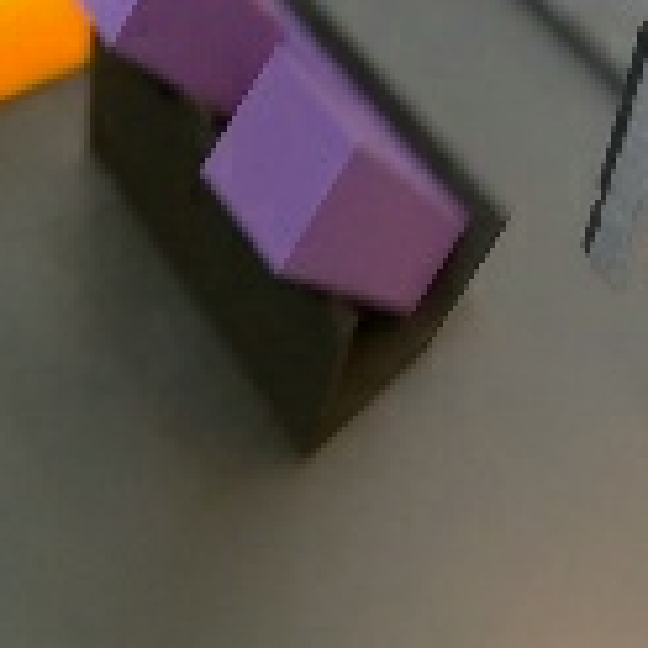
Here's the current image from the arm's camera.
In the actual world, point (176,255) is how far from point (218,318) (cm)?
Around 2.3 centimeters, point to point.

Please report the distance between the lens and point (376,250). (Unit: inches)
Somewhere near 9.0 inches.

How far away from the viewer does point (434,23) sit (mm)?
About 386 millimeters from the camera.

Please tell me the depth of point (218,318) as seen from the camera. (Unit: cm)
Roughly 26.8 centimeters.

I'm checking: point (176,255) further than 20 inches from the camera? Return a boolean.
false

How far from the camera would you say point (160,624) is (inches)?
Depth: 8.8 inches.

